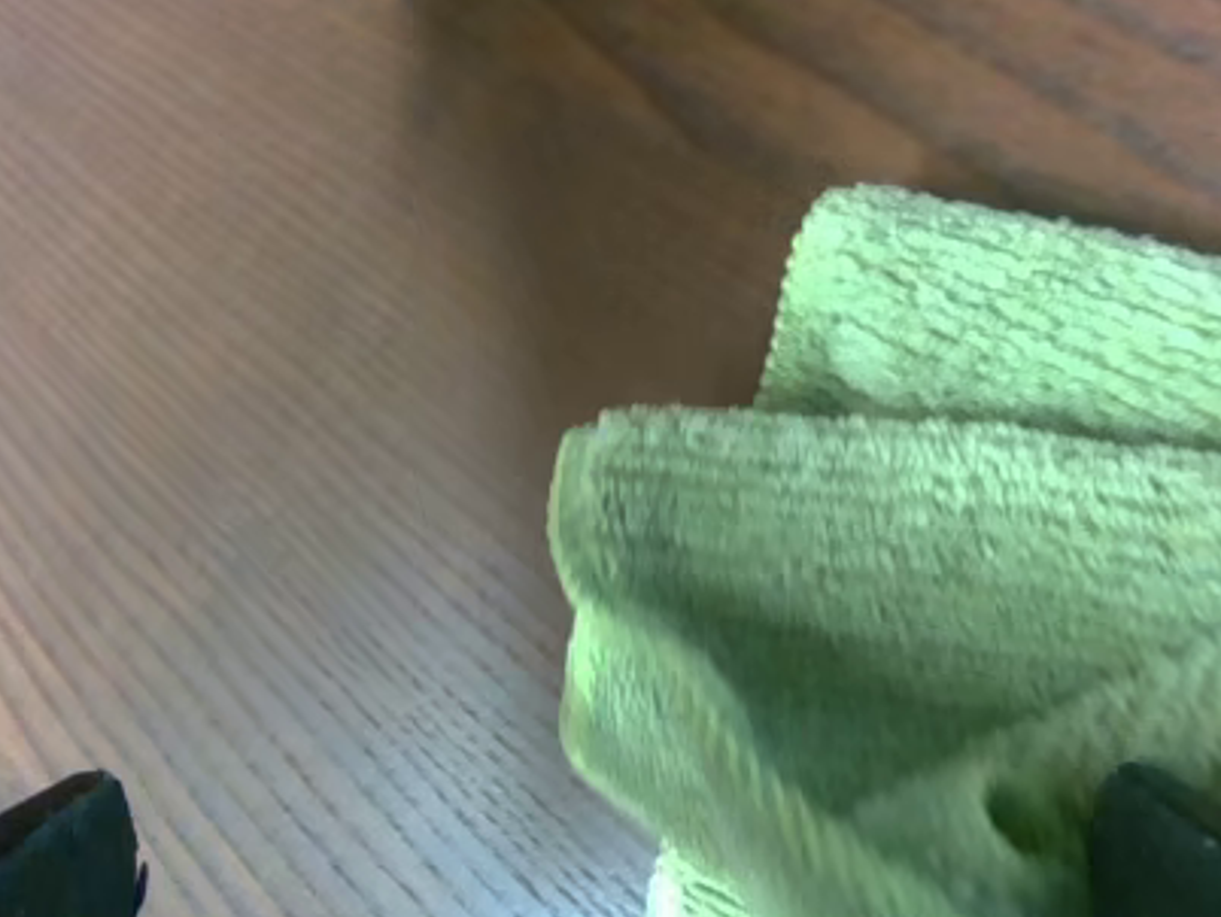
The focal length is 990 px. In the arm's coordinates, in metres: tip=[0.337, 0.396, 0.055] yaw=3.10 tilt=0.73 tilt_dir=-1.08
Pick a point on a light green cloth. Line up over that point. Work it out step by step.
Light green cloth: pixel (1131, 505)
Spot straight below the gripper: (682, 814)
Gap right in the picture ≈ 0.051 m
Gap up in the picture ≈ 0.034 m
Picture right, in the arm's axes = (cos(yaw), sin(yaw)) = (cos(3.10), sin(3.10)) = (-0.999, 0.042)
Picture up, in the arm's axes = (-sin(yaw), cos(yaw)) = (-0.042, -0.999)
Move = gap right * picture right + gap up * picture up = 0.051 * (-0.999, 0.042) + 0.034 * (-0.042, -0.999) = (-0.052, -0.032) m
New position = tip + move = (0.337, 0.396) + (-0.052, -0.032) = (0.285, 0.364) m
Distance to move = sqrt((-0.052)^2 + (-0.032)^2) = 0.061 m
Lined up before the move (within 0.02 m)? 0.061 >= 0.02, so no
